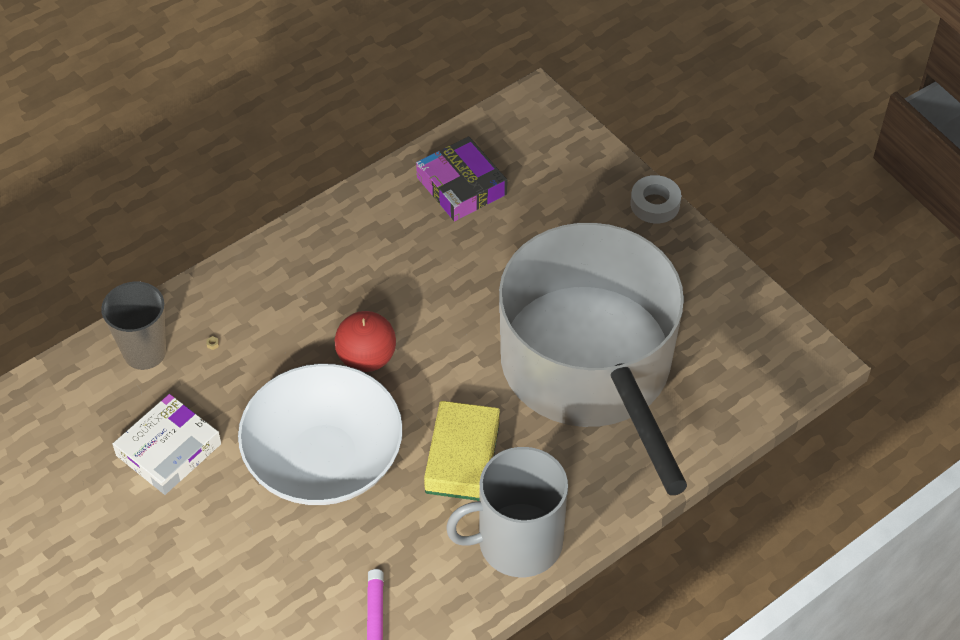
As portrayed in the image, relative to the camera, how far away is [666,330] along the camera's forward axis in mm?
2007

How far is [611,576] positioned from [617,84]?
0.964m

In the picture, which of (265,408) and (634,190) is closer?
(265,408)

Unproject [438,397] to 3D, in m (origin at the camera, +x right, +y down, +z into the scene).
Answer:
(-0.046, 0.087, 1.974)

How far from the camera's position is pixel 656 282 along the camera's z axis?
1.989 m

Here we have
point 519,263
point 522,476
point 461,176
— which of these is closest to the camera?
point 522,476

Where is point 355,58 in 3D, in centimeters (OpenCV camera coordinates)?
(-22.0, -46.3, 312.6)

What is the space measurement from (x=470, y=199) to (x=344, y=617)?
0.552 m

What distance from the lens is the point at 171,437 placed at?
191.1 cm

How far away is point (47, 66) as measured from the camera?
3112mm

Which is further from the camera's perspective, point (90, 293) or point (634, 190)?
point (90, 293)

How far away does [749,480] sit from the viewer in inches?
103.18

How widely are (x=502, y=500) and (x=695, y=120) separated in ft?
4.369

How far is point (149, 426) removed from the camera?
6.296 ft

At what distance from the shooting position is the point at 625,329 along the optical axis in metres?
2.025

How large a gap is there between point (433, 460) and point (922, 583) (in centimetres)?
52.2

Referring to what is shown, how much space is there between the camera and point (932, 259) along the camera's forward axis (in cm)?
286.6
